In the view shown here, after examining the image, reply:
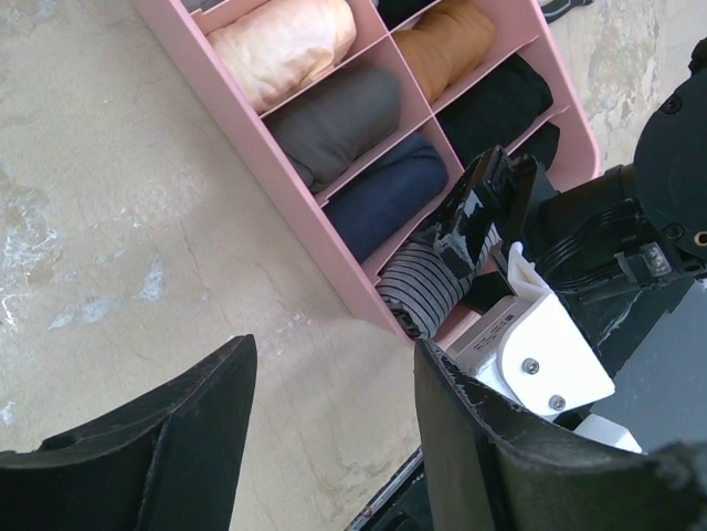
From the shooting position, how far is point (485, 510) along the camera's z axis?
0.218 feet

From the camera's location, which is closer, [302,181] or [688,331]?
[302,181]

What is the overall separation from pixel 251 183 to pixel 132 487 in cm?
28.8

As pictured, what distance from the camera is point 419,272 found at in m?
0.299

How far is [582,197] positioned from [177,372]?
0.875ft

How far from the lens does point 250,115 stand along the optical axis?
254 mm

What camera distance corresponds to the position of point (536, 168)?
0.837 ft

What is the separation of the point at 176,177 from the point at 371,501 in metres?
0.299

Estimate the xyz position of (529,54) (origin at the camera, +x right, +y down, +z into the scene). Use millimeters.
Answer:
(136, -162, 364)

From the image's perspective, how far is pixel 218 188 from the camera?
1.073 feet

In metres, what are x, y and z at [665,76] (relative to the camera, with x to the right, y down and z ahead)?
(0.375, -0.226, 0.565)

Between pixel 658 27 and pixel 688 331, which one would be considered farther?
pixel 688 331

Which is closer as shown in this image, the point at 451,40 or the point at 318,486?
the point at 451,40

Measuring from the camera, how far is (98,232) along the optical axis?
0.966 ft

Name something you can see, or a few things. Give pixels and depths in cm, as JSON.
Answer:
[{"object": "plain black roll", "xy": [507, 105], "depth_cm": 35.4}]

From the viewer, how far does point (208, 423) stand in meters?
0.099

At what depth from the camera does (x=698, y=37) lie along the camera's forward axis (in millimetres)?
597

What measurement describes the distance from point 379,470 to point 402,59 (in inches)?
12.57
